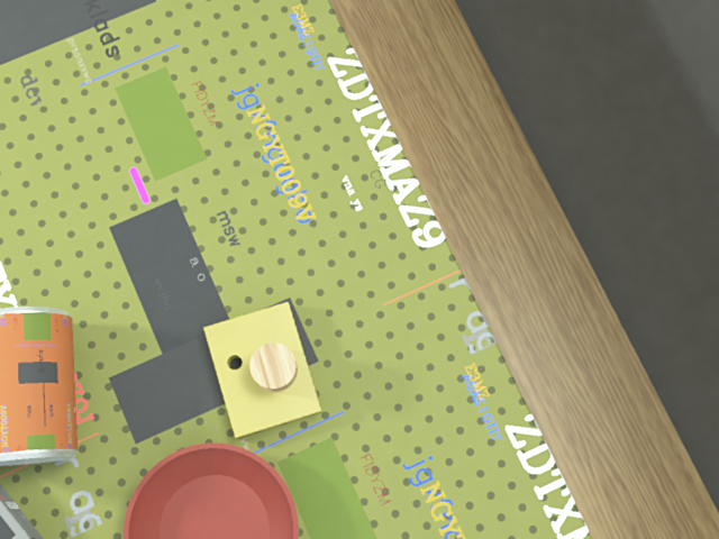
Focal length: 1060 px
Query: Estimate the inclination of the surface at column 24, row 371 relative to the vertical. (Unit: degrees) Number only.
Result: 73
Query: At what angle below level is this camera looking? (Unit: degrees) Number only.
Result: 78
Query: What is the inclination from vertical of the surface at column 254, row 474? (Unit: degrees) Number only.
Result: 47
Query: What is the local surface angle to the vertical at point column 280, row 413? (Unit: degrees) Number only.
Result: 90
